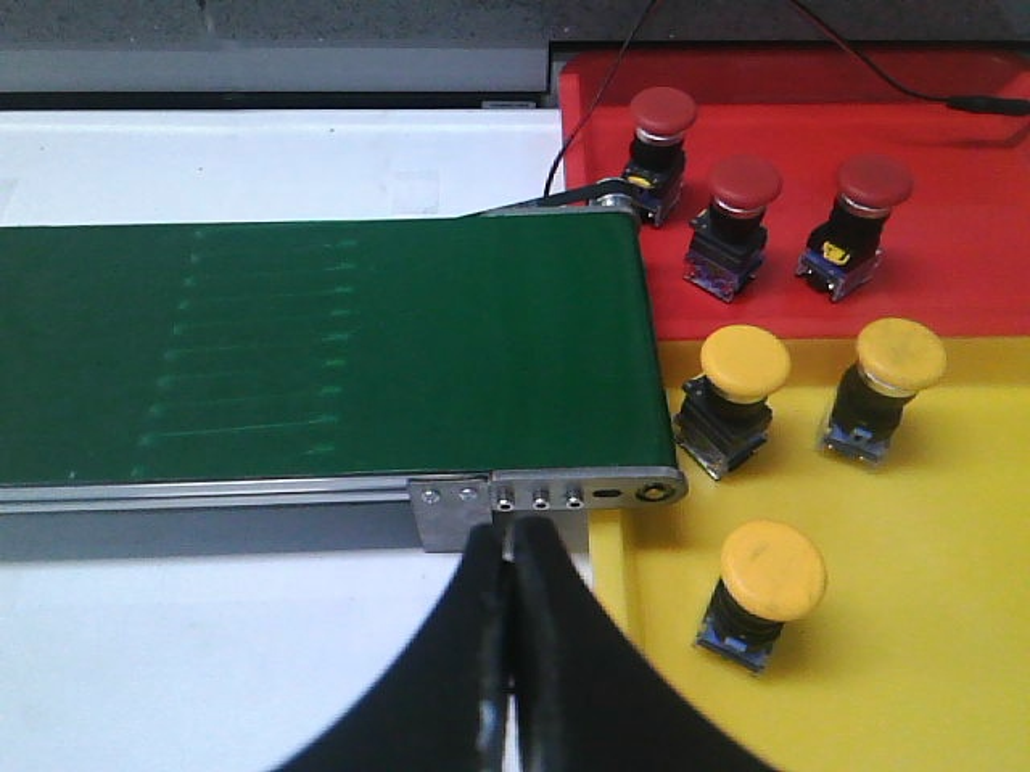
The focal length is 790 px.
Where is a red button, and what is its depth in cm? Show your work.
Location: (871, 180)
Edges: (837, 181), (913, 181)
Apparent span = 913 − 837 = 76 px
Physical span ≈ 3.7 cm
Depth = focal length × physical span ÷ apparent span = 790 × 3.7 ÷ 76 = 38.5 cm
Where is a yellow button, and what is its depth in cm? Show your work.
Location: (774, 570)
Edges: (739, 603), (805, 537)
Apparent span = √((805 − 739)² + (603 − 537)²) = 93 px
Physical span ≈ 3.6 cm
Depth = focal length × physical span ÷ apparent span = 790 × 3.6 ÷ 93 = 30.6 cm
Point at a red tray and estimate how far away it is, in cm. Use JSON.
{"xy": [802, 108], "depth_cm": 56.6}
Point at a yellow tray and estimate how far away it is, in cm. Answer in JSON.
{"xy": [903, 674], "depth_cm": 33.5}
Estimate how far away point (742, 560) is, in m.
0.29
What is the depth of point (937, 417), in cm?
41.3
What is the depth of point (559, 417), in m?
0.33
